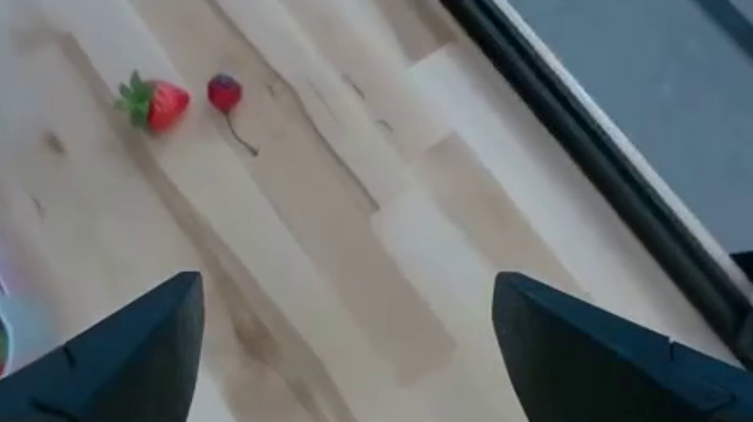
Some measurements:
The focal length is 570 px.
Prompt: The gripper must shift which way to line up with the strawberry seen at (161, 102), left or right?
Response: left

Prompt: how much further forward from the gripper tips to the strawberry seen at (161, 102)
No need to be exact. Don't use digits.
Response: two hundred forty-five millimetres

